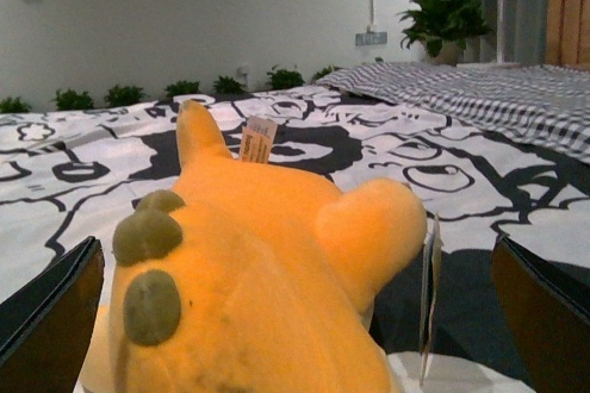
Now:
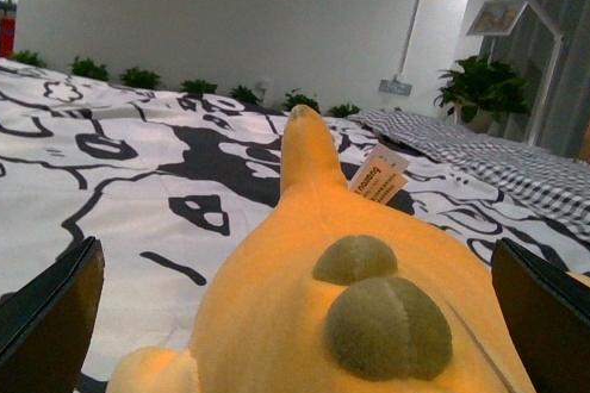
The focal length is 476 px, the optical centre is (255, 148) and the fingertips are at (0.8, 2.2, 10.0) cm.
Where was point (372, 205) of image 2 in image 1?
[239, 165]
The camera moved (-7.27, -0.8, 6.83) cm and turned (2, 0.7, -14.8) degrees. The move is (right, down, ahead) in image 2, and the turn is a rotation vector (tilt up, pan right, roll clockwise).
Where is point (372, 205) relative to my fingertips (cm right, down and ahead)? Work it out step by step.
Match in image 1: (239, 165)
Lens distortion: small
With the camera's turn undone = (239, 165) rotated by (-2, -0.7, 14.8) degrees = (227, 176)
Disparity in x = 227 − 372 = -145 px
Pixels from centre = 227 − 255 = -28 px
Depth = (focal length × move right − pixels from centre × move ahead) / disparity = (476 × (-7.27) − (-28) × 6.83) / (-145) = (-3460.52 − (-191.24)) / (-145) = -3269.28 / (-145) = 22.5 cm
Right of the camera = (x − centre x) × depth / focal length = (372 − 255) × 22.5 / 476 = 5.5 cm
Down from the camera = (y − centre y) × depth / focal length = (205 − 148) × 22.5 / 476 = 2.7 cm
From the fingertips = (right, down, depth) − fingertips = (5.5, 2.7, 22.5) − (0.8, 2.2, 10.0) = (4.7, 0.5, 12.5) cm
Between the fingers? no
